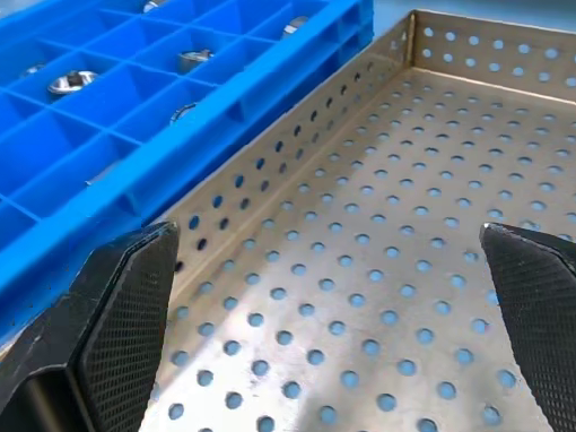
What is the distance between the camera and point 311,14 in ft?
0.981

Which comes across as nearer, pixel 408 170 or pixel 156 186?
pixel 156 186

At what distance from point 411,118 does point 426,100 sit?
0.86 inches

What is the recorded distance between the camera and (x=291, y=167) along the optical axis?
0.237 metres

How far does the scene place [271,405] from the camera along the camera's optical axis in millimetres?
162

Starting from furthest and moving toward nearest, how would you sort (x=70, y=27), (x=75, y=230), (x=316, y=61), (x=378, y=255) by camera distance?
(x=70, y=27) → (x=316, y=61) → (x=378, y=255) → (x=75, y=230)

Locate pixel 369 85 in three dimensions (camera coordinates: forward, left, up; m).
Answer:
(0.273, -0.050, 0.081)

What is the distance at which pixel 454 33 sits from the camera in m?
0.278

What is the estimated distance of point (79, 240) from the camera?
0.158 m

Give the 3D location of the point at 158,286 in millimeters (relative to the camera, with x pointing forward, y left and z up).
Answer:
(88, 26, -14)

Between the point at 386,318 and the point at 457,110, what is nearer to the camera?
the point at 386,318

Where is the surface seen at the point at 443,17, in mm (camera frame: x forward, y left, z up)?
(275, -97, 125)

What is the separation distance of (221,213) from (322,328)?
68 mm

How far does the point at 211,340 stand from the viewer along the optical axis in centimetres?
18.1

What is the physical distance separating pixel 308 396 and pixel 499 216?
12.2 centimetres

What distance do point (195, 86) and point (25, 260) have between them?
14.4 centimetres

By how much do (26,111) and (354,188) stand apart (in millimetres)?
199

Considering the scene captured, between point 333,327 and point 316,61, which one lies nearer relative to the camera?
point 333,327

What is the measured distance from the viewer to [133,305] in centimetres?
7.5

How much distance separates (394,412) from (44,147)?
0.220 meters

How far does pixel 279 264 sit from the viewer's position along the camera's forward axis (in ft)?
0.673

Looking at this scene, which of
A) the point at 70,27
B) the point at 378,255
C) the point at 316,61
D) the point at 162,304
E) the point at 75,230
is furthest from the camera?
the point at 70,27

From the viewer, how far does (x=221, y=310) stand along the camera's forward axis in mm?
190
